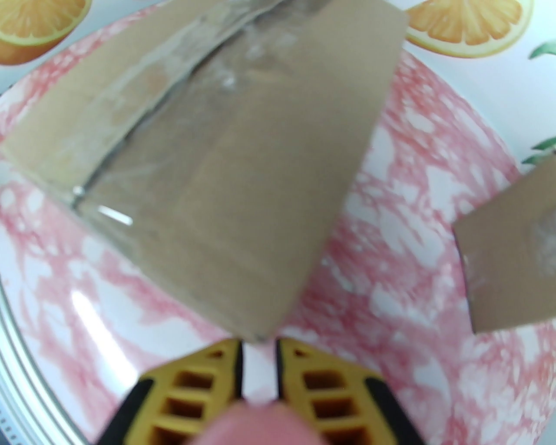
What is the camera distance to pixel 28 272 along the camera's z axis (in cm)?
20.8

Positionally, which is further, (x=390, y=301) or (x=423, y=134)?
(x=423, y=134)

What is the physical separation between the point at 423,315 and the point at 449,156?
0.215m

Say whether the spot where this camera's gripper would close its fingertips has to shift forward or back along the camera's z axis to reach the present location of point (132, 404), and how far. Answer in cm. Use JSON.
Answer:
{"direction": "back", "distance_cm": 4.2}

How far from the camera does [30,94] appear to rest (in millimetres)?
310

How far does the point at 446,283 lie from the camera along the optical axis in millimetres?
242

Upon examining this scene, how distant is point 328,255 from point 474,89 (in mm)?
443

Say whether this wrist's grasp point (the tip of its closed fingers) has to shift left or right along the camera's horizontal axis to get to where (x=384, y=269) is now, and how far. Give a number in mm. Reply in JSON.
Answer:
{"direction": "right", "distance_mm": 112}

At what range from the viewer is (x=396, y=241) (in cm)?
25.8

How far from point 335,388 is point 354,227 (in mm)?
208

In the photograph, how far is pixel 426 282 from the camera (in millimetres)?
241

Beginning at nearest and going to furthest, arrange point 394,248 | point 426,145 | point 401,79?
1. point 394,248
2. point 426,145
3. point 401,79

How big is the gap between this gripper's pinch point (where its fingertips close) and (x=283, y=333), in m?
0.136

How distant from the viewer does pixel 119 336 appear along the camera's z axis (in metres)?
0.200

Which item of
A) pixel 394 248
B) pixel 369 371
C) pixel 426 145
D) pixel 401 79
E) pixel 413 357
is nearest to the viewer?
pixel 369 371

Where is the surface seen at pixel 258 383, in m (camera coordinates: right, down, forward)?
(-0.001, 0.137, 0.197)

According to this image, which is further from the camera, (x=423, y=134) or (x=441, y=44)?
(x=441, y=44)

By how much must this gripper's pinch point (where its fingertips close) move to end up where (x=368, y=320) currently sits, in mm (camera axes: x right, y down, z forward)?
(91, 47, 134)

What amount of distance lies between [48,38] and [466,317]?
31.90 inches

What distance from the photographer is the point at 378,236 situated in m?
0.258

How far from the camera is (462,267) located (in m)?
0.246

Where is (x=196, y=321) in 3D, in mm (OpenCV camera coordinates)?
(-51, 90, 214)

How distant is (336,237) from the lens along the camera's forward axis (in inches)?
10.02

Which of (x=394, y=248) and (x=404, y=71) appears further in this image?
(x=404, y=71)

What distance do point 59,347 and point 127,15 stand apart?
55.6 centimetres

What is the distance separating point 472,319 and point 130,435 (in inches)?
12.61

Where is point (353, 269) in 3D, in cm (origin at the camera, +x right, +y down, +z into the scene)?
(8.2, 5.3, 24.3)
